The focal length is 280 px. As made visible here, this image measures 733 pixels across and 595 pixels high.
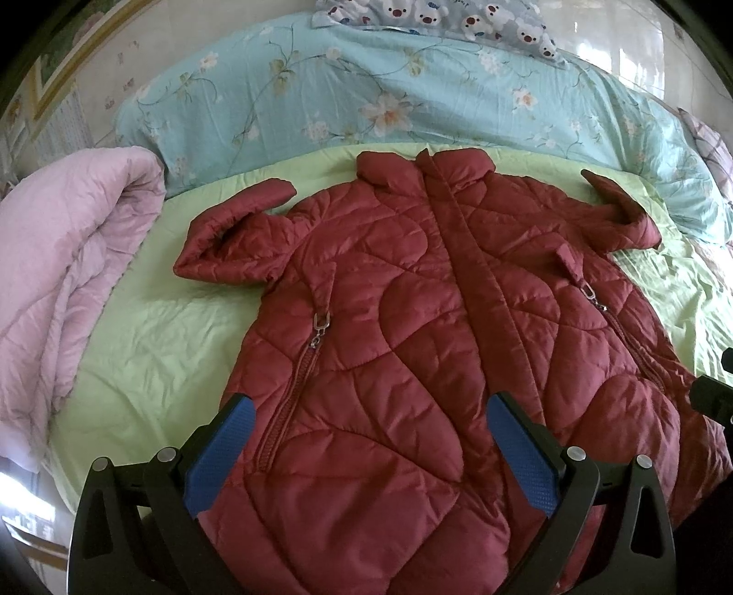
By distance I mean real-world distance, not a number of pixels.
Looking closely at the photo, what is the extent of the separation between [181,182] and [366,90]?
512 millimetres

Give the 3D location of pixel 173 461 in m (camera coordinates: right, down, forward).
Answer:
(-0.052, 0.045, 0.057)

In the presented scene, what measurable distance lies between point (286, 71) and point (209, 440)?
62.9cm

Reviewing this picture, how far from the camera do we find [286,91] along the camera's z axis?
1.523 ft

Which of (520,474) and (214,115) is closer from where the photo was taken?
(520,474)

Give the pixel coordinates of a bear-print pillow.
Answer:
(449,18)

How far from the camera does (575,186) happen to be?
1.307 ft

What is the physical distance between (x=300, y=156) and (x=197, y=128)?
11.47 inches

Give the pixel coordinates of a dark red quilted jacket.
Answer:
[412,330]

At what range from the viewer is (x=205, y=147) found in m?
0.560

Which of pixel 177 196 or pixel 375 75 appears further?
pixel 177 196

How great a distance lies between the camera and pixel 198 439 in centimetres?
6.9

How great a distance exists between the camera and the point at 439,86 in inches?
16.54

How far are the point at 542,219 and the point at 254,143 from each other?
0.612 m

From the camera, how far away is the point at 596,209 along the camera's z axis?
0.315 metres

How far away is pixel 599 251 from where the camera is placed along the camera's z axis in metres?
0.267

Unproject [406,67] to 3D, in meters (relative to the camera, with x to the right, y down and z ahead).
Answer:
(0.083, -0.441, 0.401)

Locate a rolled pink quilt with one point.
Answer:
(60, 293)

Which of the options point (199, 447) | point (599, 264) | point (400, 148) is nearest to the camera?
point (199, 447)

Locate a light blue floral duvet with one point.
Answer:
[366,92]

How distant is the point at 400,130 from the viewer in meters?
0.514

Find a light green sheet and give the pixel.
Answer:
[151,347]
